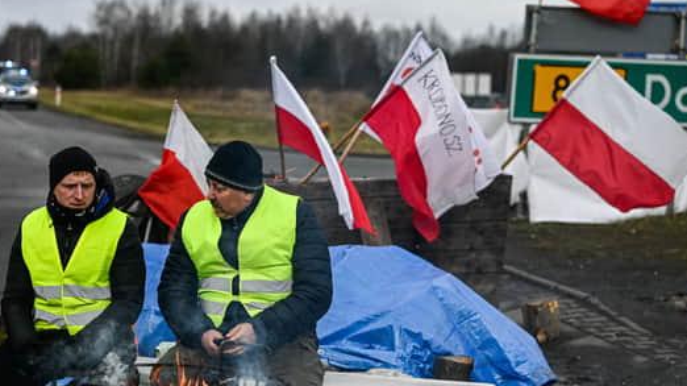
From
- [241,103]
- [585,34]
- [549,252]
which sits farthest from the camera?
[241,103]

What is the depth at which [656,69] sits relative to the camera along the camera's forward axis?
15.5 meters

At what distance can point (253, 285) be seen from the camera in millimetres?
5276

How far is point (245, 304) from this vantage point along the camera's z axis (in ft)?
17.4

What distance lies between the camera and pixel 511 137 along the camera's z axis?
669 inches

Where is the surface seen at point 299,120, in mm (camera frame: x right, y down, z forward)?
(-270, -443, 7348)

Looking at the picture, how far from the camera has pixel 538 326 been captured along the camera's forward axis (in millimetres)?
9264

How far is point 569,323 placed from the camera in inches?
391

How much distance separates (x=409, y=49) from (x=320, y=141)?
2622mm

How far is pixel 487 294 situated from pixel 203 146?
258 centimetres

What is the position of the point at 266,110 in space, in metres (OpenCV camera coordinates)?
(-3.90, -4.20, 60.86)

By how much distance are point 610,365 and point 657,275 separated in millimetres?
3812

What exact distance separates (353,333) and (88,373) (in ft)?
7.86

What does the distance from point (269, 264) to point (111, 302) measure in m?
0.72

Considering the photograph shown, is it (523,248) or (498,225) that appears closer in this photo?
(498,225)

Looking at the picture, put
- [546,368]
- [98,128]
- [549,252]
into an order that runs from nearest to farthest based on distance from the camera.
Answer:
1. [546,368]
2. [549,252]
3. [98,128]

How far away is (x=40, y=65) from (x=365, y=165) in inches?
1559

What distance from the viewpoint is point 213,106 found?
6453cm

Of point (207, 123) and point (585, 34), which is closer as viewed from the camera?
point (585, 34)

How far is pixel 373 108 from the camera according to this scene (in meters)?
8.67

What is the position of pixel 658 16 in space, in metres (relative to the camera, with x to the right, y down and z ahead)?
(4.39, -2.46, 16.63)

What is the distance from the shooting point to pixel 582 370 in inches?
329

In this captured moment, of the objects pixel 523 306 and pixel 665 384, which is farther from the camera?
pixel 523 306
